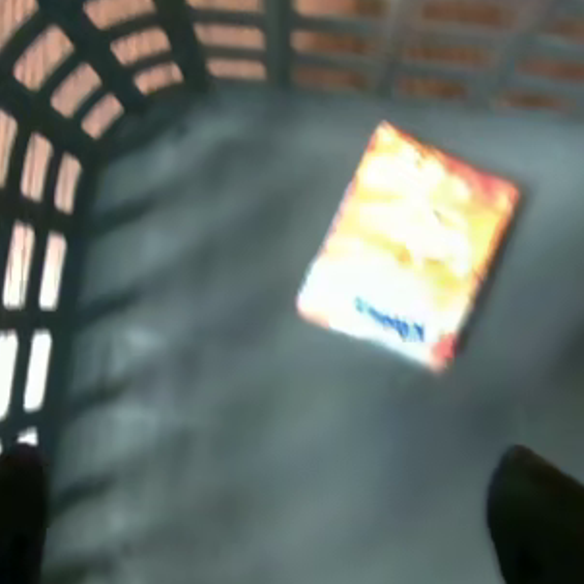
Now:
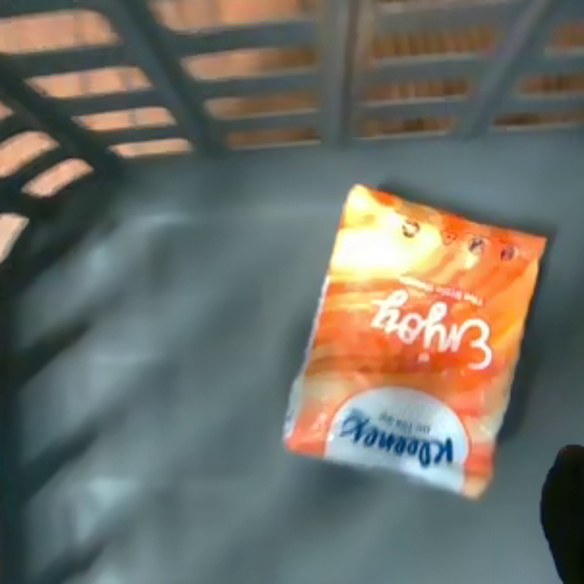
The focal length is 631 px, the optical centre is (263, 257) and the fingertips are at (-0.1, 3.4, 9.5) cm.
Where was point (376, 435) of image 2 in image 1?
[370, 312]
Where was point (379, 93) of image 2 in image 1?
[417, 54]
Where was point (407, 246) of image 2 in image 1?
[417, 174]
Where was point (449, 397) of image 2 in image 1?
[429, 293]
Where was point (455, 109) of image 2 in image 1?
[469, 79]
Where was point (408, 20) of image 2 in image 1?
out of view
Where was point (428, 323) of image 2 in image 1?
[424, 235]
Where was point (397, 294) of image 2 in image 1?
[404, 209]
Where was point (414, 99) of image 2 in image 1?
[441, 64]
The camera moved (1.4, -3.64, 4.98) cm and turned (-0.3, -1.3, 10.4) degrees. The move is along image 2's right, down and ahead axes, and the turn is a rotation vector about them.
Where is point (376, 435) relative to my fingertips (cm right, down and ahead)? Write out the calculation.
Match in image 1: (370, 312)
Lens distortion: small
Without the rotation = (370, 312) rotated by (0.3, 1.3, -10.4) degrees = (393, 287)
Disparity in y = 287 - 435 = -148 px
Pixels from centre = 287 - 257 = 30 px
Depth = (focal length * move down - pixels from centre * move ahead) / disparity = (631 * (-3.64) - 30 * 4.98) / (-148) = (-2296.84 - 149.4) / (-148) = -2446.24 / (-148) = 16.5 cm
Right of the camera = (x - centre x) * depth / focal length = (376 - 263) * 16.5 / 631 = 3.0 cm
Down from the camera = (y - centre y) * depth / focal length = (435 - 257) * 16.5 / 631 = 4.7 cm
From the fingertips = (right, down, depth) - fingertips = (3.0, 4.7, 16.5) - (-0.1, 3.4, 9.5) = (3.1, 1.3, 7.0) cm
Between the fingers? no
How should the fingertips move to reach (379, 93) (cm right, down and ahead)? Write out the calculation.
Match in image 1: (417, 54)
Lens distortion: small
Without the rotation = (417, 54) rotated by (0.3, 1.3, -10.4) degrees = (393, 23)
Disparity in y = 23 - 93 = -70 px
Pixels from centre = 23 - 257 = -234 px
Depth = (focal length * move down - pixels from centre * move ahead) / disparity = (631 * (-3.64) - (-234) * 4.98) / (-70) = (-2296.84 - (-1165.32)) / (-70) = -1131.52 / (-70) = 16.2 cm
Right of the camera = (x - centre x) * depth / focal length = (379 - 263) * 16.2 / 631 = 3.0 cm
Down from the camera = (y - centre y) * depth / focal length = (93 - 257) * 16.2 / 631 = -4.2 cm
From the fingertips = (right, down, depth) - fingertips = (3.0, -4.2, 16.2) - (-0.1, 3.4, 9.5) = (3.1, -7.6, 6.7) cm
Between the fingers? no
